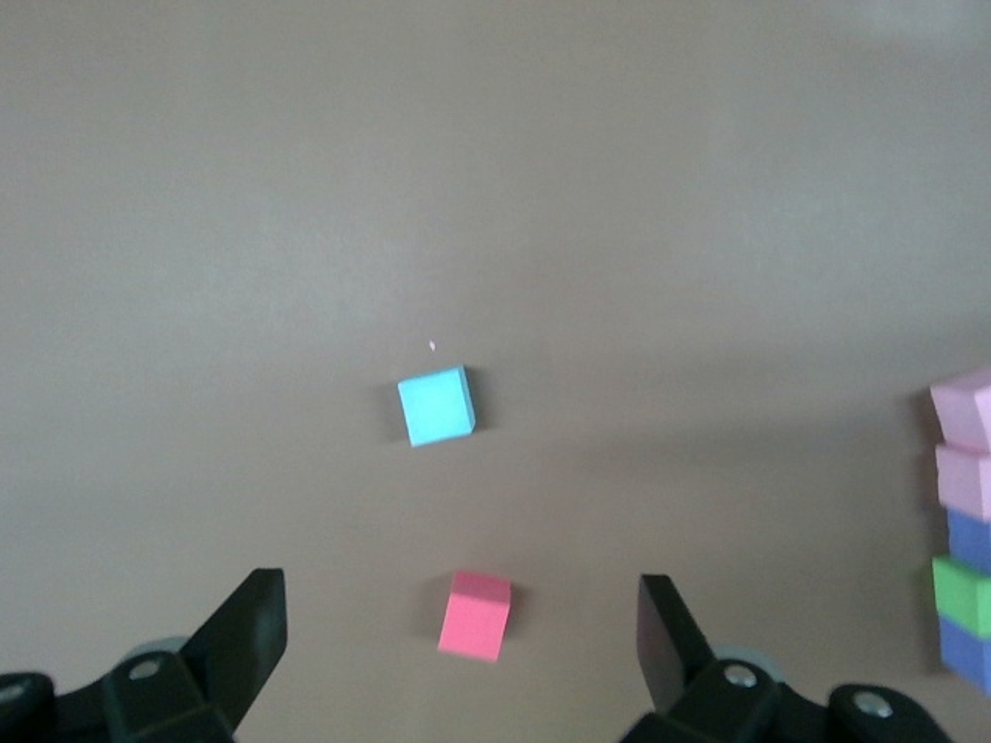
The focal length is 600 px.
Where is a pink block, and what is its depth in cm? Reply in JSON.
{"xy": [476, 615], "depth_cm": 59.1}
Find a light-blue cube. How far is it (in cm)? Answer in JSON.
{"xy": [438, 410], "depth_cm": 56.7}
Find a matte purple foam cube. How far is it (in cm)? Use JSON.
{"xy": [962, 471], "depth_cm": 59.9}
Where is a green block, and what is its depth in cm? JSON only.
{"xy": [962, 587], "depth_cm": 60.6}
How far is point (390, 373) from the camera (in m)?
0.62
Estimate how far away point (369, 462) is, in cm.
63.3
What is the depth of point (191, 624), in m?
0.65
